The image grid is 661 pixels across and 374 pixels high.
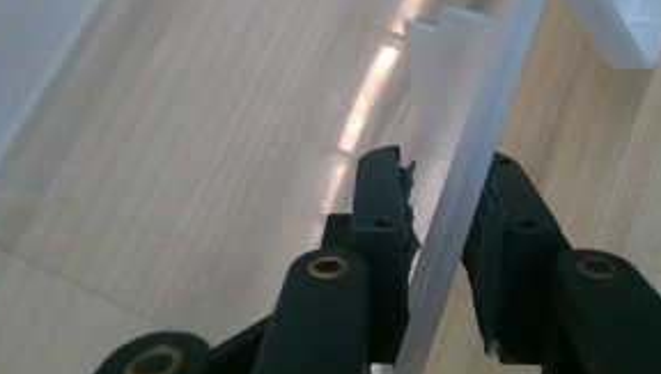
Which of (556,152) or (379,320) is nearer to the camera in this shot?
(379,320)

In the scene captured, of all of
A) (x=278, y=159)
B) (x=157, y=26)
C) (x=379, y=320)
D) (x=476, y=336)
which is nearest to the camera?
(x=379, y=320)

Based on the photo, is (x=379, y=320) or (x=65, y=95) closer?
(x=379, y=320)

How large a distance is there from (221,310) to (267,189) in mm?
46

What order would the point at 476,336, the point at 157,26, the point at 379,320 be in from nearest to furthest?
the point at 379,320
the point at 476,336
the point at 157,26

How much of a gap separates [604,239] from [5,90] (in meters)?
0.244

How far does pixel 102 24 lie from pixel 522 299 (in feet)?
0.691

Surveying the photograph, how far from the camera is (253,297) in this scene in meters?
0.185

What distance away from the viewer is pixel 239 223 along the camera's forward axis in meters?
0.191

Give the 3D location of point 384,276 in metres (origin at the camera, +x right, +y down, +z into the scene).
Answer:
(0.009, 0.014, 0.079)

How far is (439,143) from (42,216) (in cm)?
15.5

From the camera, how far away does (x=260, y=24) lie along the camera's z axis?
206 millimetres

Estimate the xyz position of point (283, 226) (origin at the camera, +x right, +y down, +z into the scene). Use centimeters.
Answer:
(-1.7, 1.4, 18.8)

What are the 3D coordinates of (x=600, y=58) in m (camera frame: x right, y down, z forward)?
(0.102, -0.048, 0.176)

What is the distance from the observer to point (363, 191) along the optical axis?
3.54 inches

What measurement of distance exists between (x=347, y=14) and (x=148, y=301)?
133 millimetres

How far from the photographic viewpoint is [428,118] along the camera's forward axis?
0.179 metres

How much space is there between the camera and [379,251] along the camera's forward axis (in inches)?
3.08

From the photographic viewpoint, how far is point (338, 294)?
2.70 inches

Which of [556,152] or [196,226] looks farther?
[196,226]

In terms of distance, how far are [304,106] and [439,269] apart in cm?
12.4

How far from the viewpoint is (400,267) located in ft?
0.257

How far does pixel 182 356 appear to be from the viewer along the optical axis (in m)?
0.062
